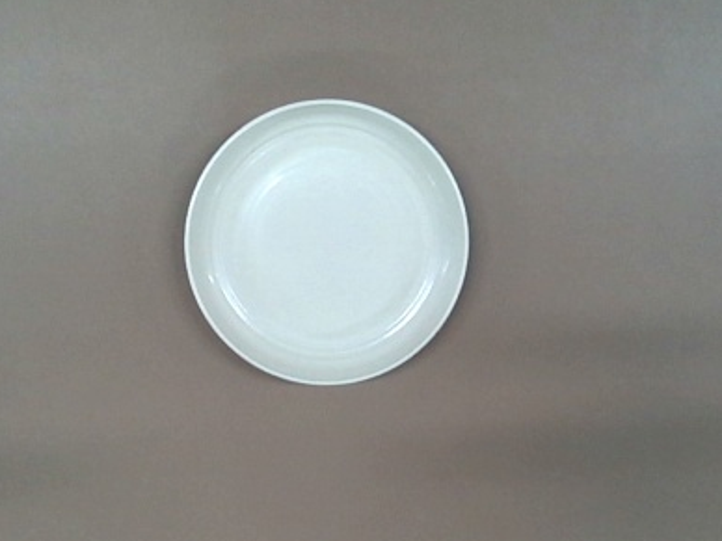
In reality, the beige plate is 20.1 cm wide.
